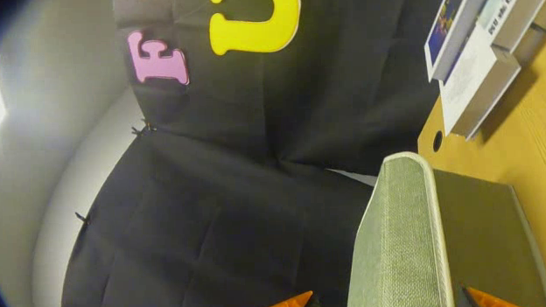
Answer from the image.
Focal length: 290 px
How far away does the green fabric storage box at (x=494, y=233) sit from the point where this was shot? That's 19.9cm.
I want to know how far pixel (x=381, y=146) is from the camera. About 96.7cm.
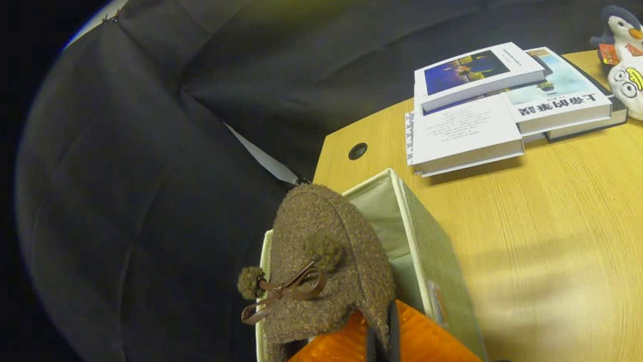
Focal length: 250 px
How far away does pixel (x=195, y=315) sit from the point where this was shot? That's 56.7cm.
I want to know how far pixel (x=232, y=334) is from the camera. About 60.6cm.
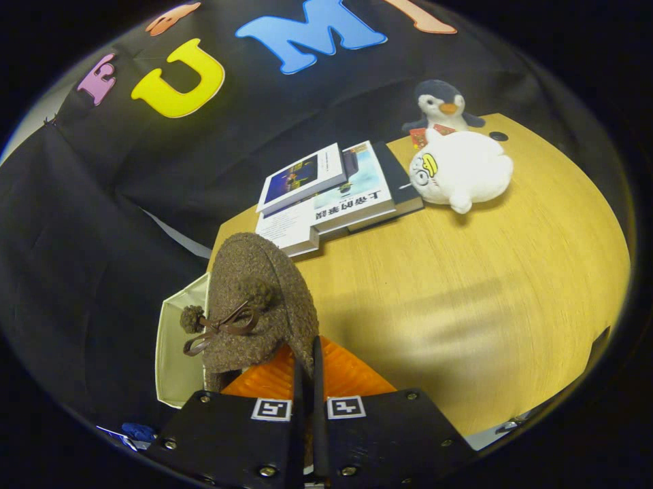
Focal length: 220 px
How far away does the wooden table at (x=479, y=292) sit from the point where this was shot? That's 26.7cm.
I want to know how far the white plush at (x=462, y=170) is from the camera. About 28.9cm.
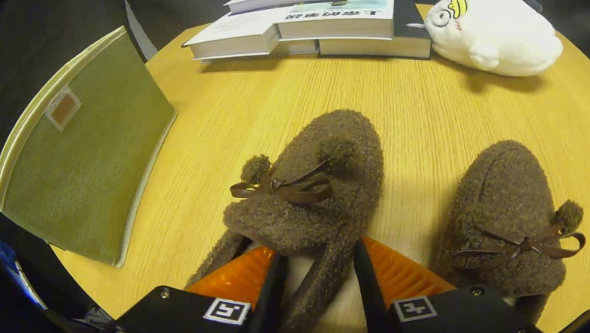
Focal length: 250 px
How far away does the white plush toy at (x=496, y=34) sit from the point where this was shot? That's 16.3cm.
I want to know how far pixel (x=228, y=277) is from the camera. About 10.1cm.
